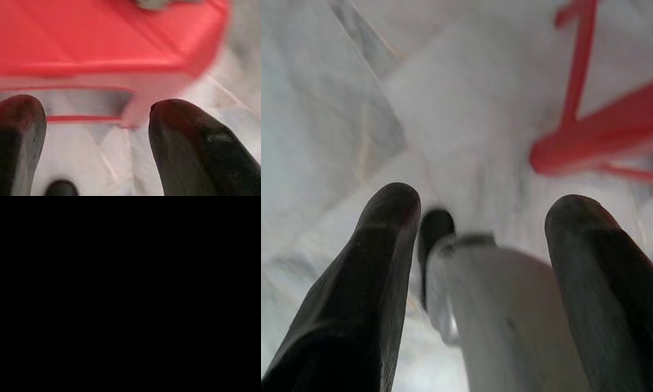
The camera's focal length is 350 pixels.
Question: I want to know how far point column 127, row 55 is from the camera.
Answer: Maybe 22.4 cm.

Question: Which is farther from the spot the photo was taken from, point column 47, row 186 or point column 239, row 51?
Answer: That's point column 239, row 51.

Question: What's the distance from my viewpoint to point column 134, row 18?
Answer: Around 22.6 cm.

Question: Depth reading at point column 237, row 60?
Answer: Roughly 71.8 cm.

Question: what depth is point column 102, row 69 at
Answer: Its depth is about 22.2 cm.

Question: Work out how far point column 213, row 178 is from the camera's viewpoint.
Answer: It's 6.6 cm away.

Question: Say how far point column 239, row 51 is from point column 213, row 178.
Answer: Best guess: 69.4 cm.

